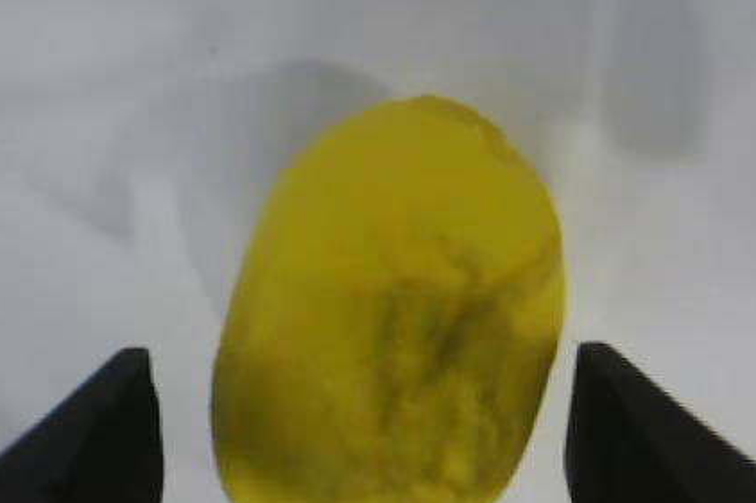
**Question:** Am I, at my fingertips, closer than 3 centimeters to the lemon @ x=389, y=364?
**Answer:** yes

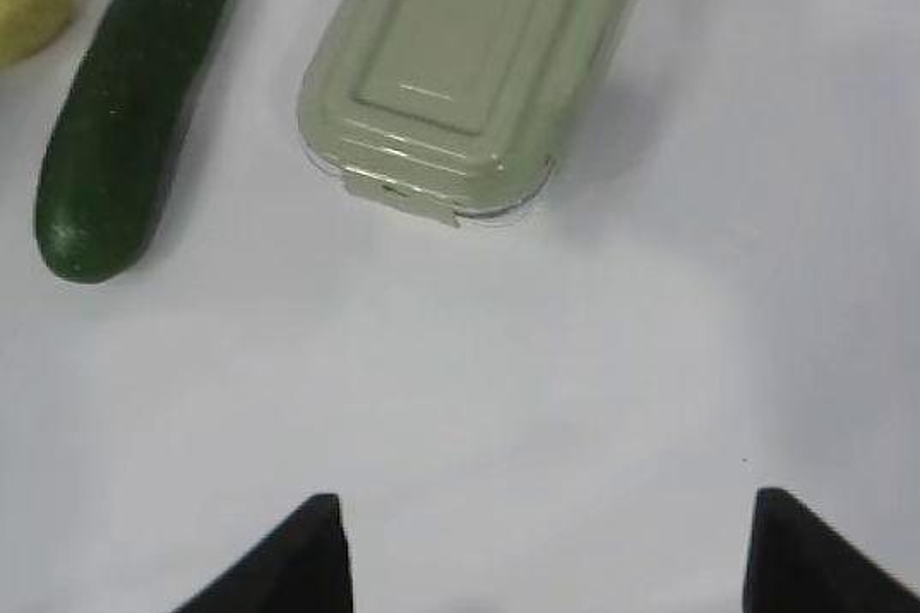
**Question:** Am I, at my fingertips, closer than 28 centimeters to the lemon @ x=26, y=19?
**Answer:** no

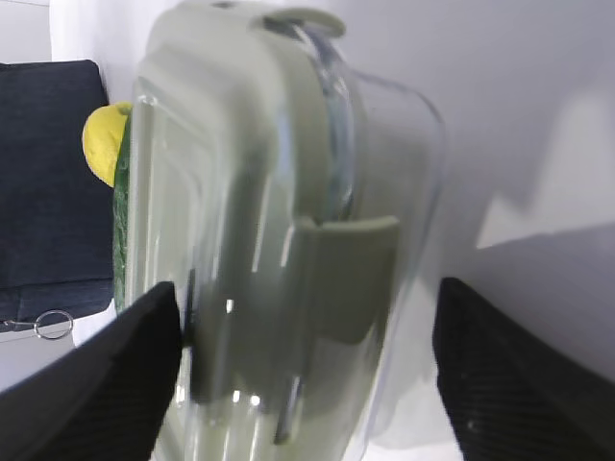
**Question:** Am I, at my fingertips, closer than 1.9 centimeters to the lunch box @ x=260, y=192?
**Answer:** no

